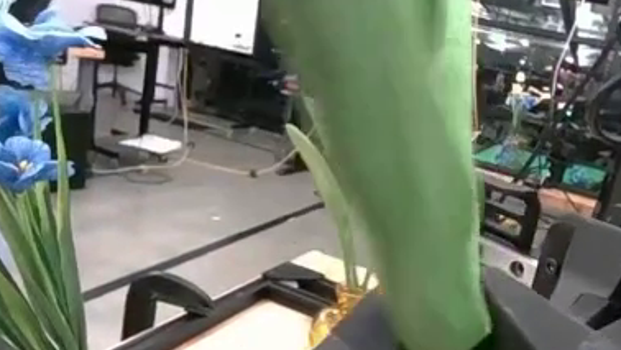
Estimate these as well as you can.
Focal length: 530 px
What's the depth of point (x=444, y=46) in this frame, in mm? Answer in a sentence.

The z-distance from the camera to point (x=444, y=46) is 76 millimeters.

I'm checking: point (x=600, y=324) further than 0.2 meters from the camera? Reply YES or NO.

NO

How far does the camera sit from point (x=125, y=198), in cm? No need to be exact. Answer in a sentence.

Point (x=125, y=198) is at a depth of 370 centimeters.

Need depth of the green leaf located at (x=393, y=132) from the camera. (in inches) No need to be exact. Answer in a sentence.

The range from the camera to the green leaf located at (x=393, y=132) is 3 inches.

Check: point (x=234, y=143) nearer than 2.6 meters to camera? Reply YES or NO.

NO

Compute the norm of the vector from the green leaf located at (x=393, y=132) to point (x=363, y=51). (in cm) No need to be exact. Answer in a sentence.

The 3D distance between the green leaf located at (x=393, y=132) and point (x=363, y=51) comes to 1 centimeter.

